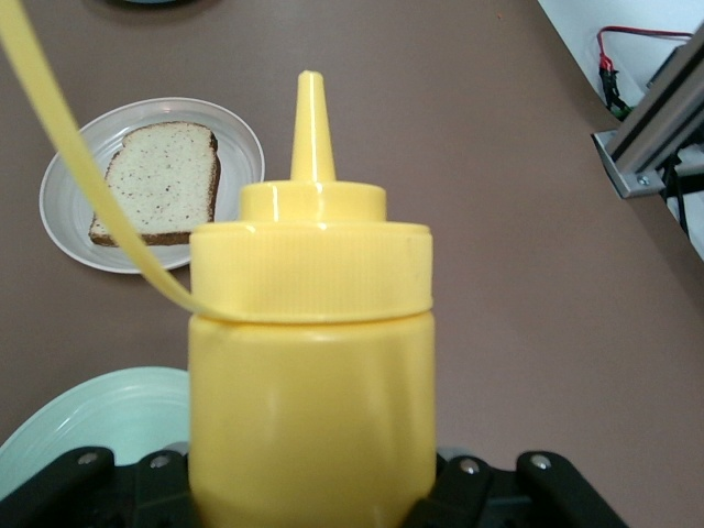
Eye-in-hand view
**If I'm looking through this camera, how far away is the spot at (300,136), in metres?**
0.105m

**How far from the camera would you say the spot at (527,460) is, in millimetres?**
104mm

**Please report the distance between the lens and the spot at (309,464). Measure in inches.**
3.2in

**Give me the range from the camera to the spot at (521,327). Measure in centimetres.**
35.5cm

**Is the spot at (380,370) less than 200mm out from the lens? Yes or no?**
yes

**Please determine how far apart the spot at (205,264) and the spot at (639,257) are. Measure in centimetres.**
42.1cm

